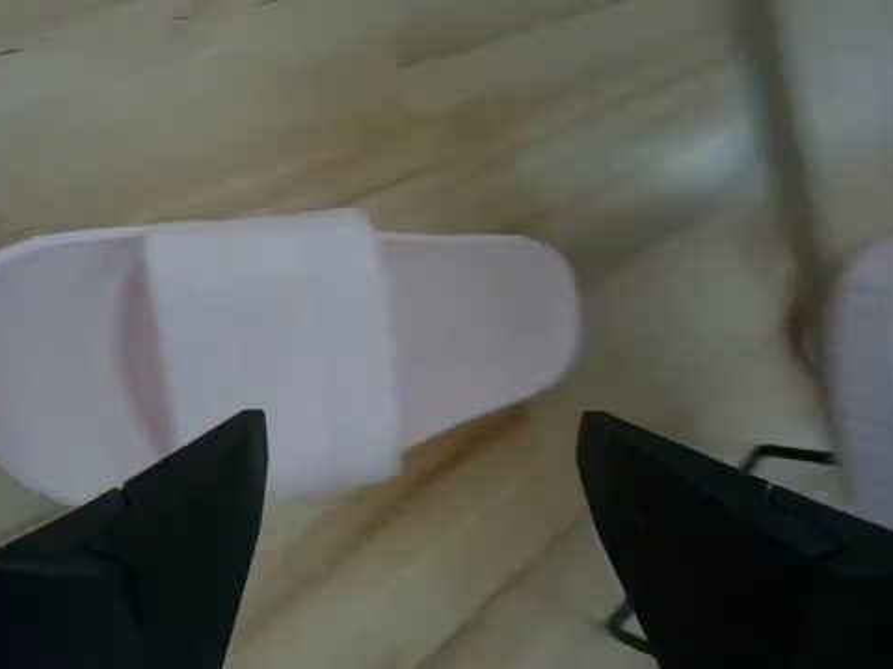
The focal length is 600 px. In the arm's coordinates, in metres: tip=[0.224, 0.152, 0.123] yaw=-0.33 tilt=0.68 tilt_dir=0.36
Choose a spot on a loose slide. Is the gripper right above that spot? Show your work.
Loose slide: pixel (266, 365)
Going straight down, the gripper lands at: (205, 410)
Offset right in the image ≈ 0.001 m
Offset up in the image ≈ 0.015 m
Image right, in the arm's axes = (cos(yaw), sin(yaw)) = (cos(-0.33), sin(-0.33)) = (0.946, -0.324)
Image up, in the arm's axes = (-sin(yaw), cos(yaw)) = (0.324, 0.946)
Move = offset right * image right + offset up * image up = 0.001 * (0.946, -0.324) + 0.015 * (0.324, 0.946) = (0.006, 0.014) m
Target = tip + move = (0.224, 0.152) + (0.006, 0.014) = (0.230, 0.166) m
Length of the move = sqrt(0.006^2 + 0.014^2) = 0.015 m
Lined up (within 0.02 m)? 0.015 < 0.02, so yes
